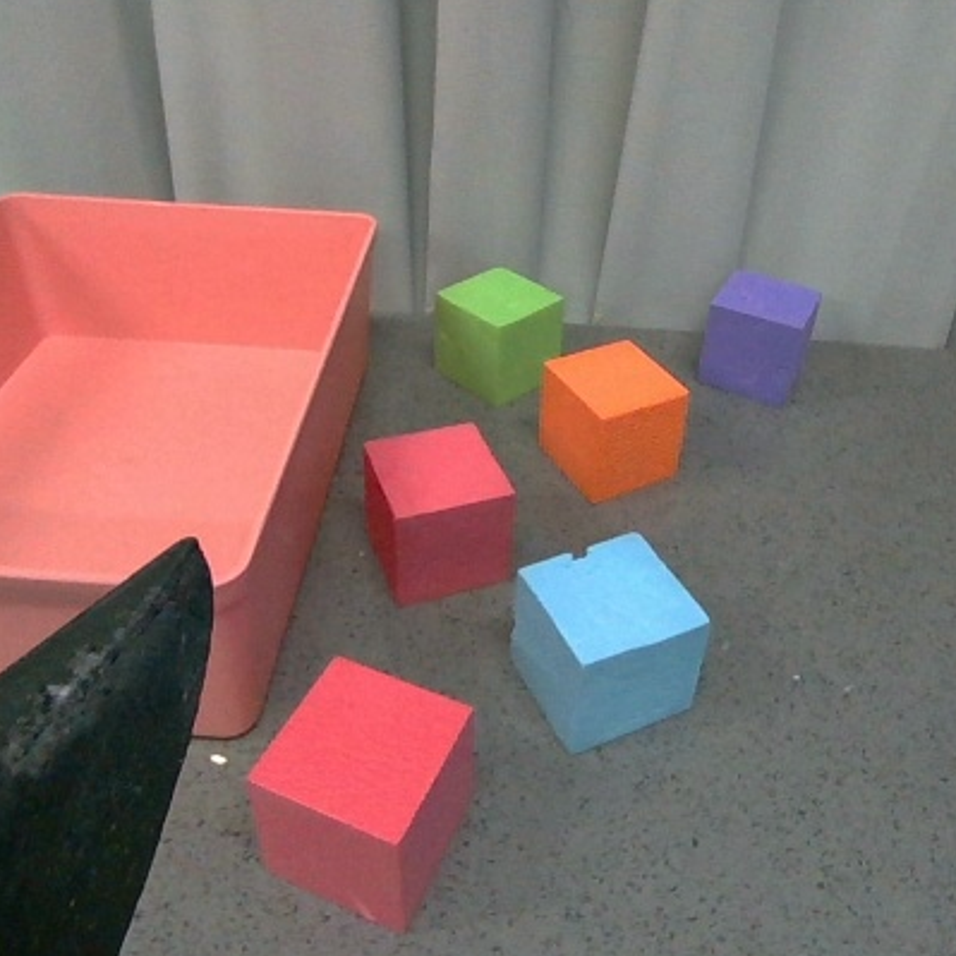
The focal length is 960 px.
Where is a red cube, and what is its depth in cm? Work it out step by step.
Location: (360, 789)
Edge pixels: (311, 892), (408, 684)
Apparent size = √((408 - 311)² + (892 - 684)²) = 230 px
Physical size ≈ 8.1 cm
Depth = focal length × physical size / apparent size = 960 × 8.1 / 230 = 33.8 cm
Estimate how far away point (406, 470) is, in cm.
46.4
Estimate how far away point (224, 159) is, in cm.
65.3
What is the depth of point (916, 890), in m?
0.365
